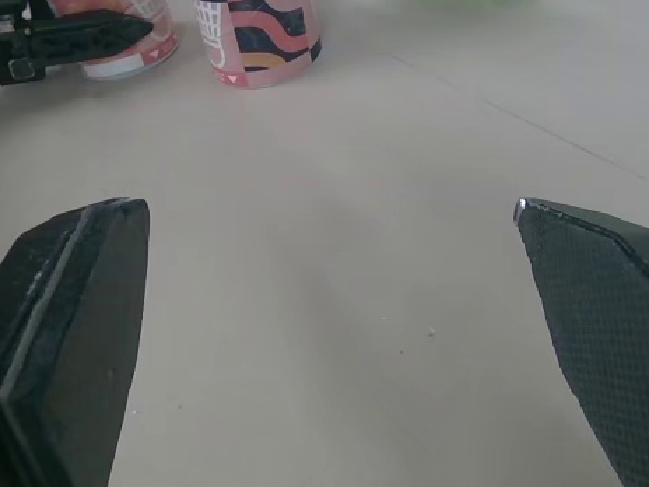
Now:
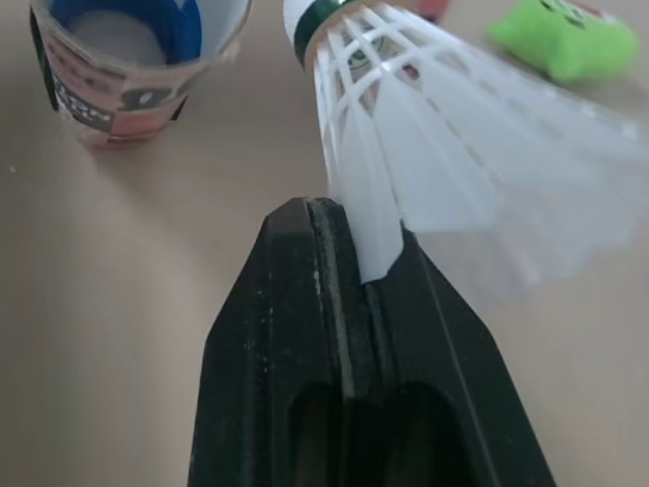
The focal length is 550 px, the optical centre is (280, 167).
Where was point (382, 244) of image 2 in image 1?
moved
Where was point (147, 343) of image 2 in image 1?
out of view
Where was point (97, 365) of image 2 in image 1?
out of view
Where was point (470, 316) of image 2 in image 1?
on the gripper
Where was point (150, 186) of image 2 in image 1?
hidden
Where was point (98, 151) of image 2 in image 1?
out of view
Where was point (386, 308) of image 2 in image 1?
on the gripper
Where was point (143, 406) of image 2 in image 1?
out of view
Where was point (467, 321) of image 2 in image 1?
on the gripper
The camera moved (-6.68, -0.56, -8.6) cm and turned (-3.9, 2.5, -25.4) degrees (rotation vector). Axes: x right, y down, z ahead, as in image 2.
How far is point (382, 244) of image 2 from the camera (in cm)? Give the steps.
Match in image 1: it moved, so can't triangulate
Depth by eye: about 7.2 cm
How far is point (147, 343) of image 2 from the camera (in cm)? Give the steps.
Match in image 1: out of view, so can't triangulate
Depth by eye: about 21.9 cm
